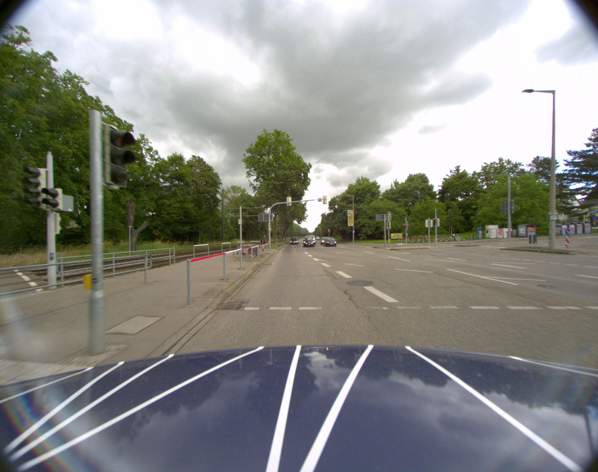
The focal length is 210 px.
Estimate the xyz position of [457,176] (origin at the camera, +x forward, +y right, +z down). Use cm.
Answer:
(5230, 3871, -1462)

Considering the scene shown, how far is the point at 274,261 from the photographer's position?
48.6ft

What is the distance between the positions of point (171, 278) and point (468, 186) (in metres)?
59.0

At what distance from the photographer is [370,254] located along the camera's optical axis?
52.3 ft

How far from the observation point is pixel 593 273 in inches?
286

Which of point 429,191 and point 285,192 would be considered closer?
point 285,192

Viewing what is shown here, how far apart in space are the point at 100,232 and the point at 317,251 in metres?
22.8

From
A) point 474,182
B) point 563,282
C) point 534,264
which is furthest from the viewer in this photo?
point 474,182

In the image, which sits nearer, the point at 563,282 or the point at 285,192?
the point at 563,282

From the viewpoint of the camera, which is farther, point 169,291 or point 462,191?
point 462,191

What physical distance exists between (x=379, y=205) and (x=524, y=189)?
22.2 meters

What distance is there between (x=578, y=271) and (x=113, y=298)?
15213 millimetres

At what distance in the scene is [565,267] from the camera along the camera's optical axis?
8.49m

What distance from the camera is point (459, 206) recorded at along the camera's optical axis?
46.8 m

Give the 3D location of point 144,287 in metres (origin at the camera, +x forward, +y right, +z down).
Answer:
(6.74, -4.93, 1.66)

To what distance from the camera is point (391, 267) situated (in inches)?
386

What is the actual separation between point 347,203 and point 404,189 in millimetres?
13838

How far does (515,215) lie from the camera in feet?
115

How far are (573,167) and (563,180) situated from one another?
3.39 metres

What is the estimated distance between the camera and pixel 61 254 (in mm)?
14309

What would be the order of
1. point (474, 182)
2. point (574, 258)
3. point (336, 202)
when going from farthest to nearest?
point (336, 202) > point (474, 182) > point (574, 258)

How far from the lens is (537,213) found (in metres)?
31.8

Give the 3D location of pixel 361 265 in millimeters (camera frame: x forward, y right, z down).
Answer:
(10628, 3093, 1481)
